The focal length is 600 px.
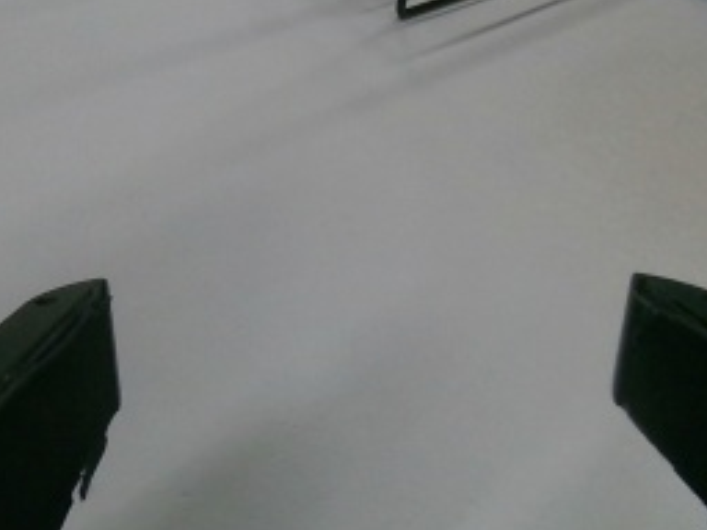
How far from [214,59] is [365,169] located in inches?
3.23

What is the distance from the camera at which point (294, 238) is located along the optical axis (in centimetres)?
18.4

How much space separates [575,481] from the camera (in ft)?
0.491

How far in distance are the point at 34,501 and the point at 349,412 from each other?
0.299 feet

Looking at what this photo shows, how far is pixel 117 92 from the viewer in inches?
8.45

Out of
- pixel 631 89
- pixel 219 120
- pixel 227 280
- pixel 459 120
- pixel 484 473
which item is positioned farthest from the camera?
pixel 631 89

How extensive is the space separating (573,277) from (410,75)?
11.0 centimetres

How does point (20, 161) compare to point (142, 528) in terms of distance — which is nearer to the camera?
point (142, 528)

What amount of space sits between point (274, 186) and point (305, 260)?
0.033 meters

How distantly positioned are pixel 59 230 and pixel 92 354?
10.5 centimetres

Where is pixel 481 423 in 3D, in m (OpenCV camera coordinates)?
(0.032, 0.040, 0.155)

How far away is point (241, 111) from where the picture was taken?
0.218m

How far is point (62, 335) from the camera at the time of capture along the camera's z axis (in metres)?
0.074

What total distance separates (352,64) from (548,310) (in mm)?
131

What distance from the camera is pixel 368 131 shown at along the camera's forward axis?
8.78 inches

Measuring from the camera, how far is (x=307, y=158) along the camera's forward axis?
0.683 feet

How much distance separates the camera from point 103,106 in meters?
0.208

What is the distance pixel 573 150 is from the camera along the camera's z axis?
235 millimetres

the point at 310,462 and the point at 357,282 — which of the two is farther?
the point at 357,282

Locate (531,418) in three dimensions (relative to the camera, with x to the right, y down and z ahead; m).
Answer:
(0.046, 0.040, 0.158)

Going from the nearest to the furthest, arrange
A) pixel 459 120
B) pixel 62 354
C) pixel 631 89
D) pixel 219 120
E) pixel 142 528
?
pixel 62 354 < pixel 142 528 < pixel 219 120 < pixel 459 120 < pixel 631 89

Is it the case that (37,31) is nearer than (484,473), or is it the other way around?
(484,473)

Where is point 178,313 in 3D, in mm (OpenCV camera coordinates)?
(-48, 13, 160)
